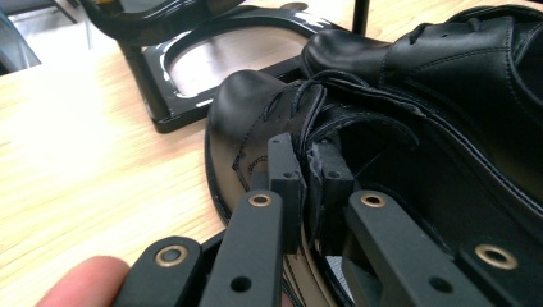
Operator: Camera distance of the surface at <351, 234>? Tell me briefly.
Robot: Along the camera's viewing axis, the surface at <351, 234> is 77 millimeters out.
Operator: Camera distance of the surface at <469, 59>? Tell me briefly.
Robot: Along the camera's viewing axis, the surface at <469, 59> is 148 millimeters out.
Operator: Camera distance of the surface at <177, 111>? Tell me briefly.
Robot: Along the camera's viewing axis, the surface at <177, 111> is 273 millimeters out.
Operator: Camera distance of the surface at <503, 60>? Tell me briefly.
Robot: Along the camera's viewing axis, the surface at <503, 60> is 136 millimeters out.
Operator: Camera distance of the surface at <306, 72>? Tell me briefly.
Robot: Along the camera's viewing axis, the surface at <306, 72> is 278 millimeters out.
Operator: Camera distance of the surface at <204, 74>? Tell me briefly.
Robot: Along the camera's viewing axis, the surface at <204, 74> is 344 millimeters out.
